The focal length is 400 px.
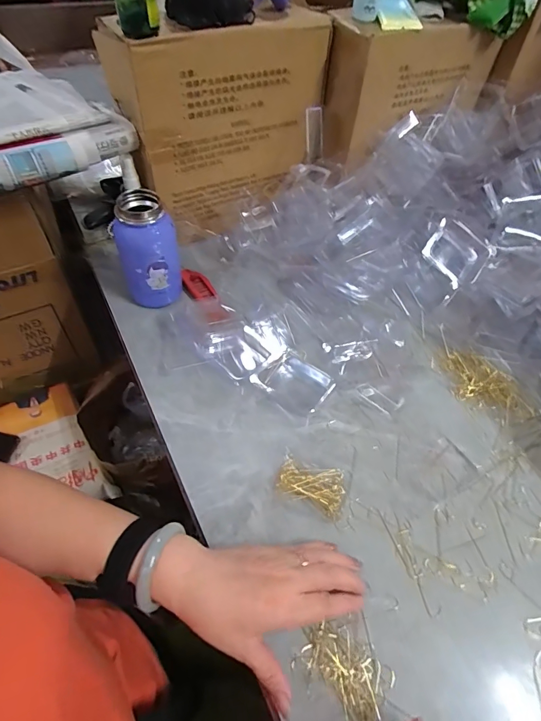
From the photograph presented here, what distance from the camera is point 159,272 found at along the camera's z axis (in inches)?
20.11

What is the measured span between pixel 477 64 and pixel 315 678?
0.858 metres

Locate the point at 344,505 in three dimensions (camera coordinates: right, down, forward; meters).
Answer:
(0.075, 0.148, 0.405)

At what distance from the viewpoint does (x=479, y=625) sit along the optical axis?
1.153ft

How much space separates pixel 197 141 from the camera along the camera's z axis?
0.545 m

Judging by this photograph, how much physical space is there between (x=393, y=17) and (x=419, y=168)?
0.642 feet

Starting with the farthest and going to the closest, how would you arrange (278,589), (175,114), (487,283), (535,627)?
(487,283)
(175,114)
(535,627)
(278,589)

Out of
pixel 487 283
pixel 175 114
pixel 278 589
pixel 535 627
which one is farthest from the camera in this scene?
pixel 487 283

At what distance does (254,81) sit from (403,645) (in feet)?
2.168

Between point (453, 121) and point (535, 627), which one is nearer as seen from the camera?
point (535, 627)

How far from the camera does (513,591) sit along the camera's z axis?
37.0 centimetres

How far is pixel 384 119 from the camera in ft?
1.961

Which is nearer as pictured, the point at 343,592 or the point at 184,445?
the point at 343,592

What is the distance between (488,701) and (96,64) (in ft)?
5.062

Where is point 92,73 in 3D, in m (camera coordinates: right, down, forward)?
(-0.514, -0.831, 1.147)

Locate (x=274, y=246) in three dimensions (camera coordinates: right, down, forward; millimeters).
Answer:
(7, -173, 601)

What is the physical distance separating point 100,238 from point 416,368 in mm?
534

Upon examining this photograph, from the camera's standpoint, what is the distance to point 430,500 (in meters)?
0.421

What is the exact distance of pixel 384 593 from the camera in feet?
1.185

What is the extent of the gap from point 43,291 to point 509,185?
0.773m

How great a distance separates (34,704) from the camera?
0.233 meters

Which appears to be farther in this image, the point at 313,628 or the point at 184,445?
the point at 184,445

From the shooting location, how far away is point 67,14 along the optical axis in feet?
3.525
